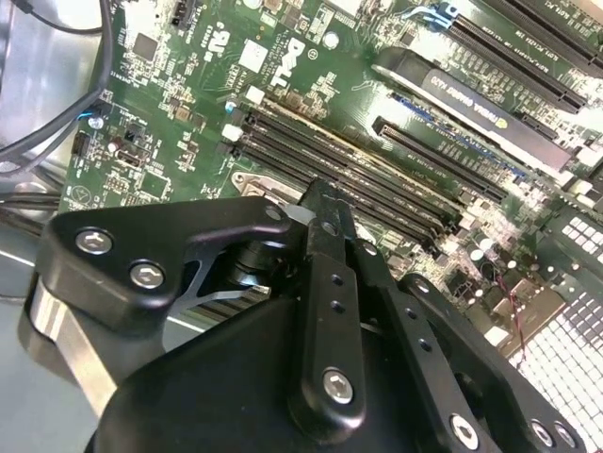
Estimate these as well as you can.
### Please determine whether the spot at x=302, y=217 is closer to the camera than the spot at x=180, y=175. (Y/N)
Y

### Please determine whether the spot at x=526, y=405 is closer to the camera than the spot at x=457, y=92. (Y/N)
Y

### Please determine whether the spot at x=377, y=34 is closer to the camera than the spot at x=398, y=246. (Y/N)
Y

### What's the camera depth reading for the spot at x=364, y=163? No need to be exact. Write numbers in words.
twenty-two centimetres

### how far between the spot at x=377, y=34 and the spot at x=457, y=92
No need to be exact. Write numbers in words.
eight centimetres

